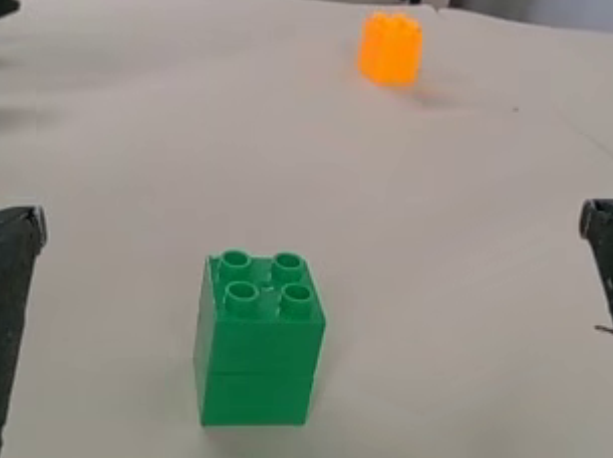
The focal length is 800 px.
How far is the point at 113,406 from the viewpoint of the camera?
237 millimetres

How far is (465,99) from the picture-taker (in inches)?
21.45

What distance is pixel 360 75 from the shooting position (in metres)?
0.56

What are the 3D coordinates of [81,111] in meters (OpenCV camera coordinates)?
(-0.121, -0.064, 0.419)

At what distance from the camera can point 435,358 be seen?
0.28 meters

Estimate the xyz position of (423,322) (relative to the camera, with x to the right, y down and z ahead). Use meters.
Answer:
(0.043, 0.034, 0.299)

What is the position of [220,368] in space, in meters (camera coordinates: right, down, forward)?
(-0.025, 0.039, 0.228)

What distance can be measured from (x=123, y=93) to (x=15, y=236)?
37.5cm

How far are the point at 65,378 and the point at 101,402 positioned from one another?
15mm

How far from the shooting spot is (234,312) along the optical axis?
8.77 inches

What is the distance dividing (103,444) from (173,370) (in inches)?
1.50

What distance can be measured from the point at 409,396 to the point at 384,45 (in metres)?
0.33

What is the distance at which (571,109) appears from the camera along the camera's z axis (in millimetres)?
561

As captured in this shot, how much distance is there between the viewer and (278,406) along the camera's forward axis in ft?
0.78

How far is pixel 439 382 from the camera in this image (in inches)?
10.69

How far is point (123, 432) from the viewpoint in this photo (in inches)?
9.03
